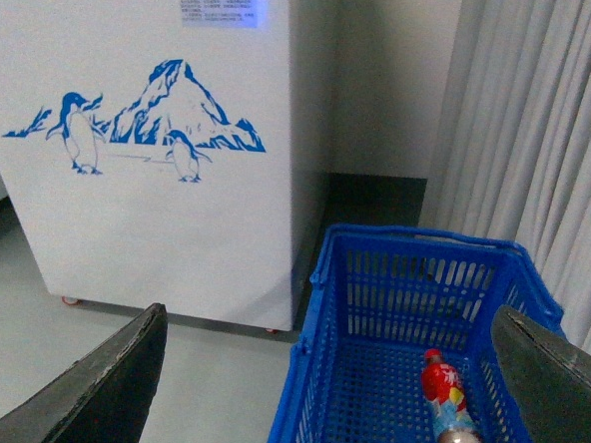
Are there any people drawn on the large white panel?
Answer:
No, just penguins and mountains.
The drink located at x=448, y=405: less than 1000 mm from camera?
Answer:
yes
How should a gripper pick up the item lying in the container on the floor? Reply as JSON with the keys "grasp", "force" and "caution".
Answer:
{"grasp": "close the fingers across the narrow width of its body", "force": "gentle but firm", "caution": "avoid hitting the container walls when lifting it out"}
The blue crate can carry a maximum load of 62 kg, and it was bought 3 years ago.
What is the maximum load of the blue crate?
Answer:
The blue crate can carry a maximum load of 62 kg.
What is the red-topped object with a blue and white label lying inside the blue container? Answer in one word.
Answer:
Bottle
